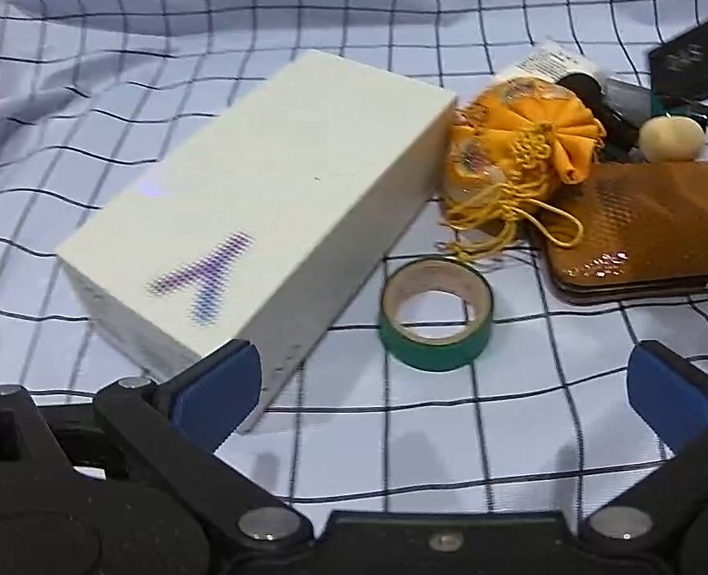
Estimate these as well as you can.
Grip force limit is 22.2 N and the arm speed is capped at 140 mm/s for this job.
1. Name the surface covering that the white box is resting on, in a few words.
a white checked cloth
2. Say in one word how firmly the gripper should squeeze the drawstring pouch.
Gently
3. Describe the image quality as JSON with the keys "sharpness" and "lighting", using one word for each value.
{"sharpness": "soft", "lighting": "bright"}
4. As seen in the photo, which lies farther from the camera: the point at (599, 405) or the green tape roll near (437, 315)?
the green tape roll near (437, 315)
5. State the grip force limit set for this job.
22.2 N
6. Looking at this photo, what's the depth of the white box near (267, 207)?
roughly 9.0 in
